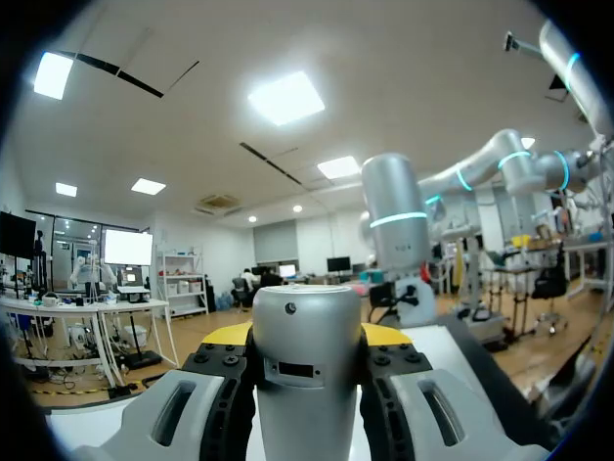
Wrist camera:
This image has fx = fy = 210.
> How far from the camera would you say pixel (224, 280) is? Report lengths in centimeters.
Approximately 520.5 cm.
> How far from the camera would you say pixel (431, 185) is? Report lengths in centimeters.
Approximately 60.5 cm.
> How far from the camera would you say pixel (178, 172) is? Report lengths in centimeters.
Approximately 281.5 cm.
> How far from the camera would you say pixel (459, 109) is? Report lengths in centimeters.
Approximately 173.5 cm.
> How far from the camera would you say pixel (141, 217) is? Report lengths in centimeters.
Approximately 423.1 cm.
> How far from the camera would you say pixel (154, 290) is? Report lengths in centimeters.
Approximately 371.9 cm.
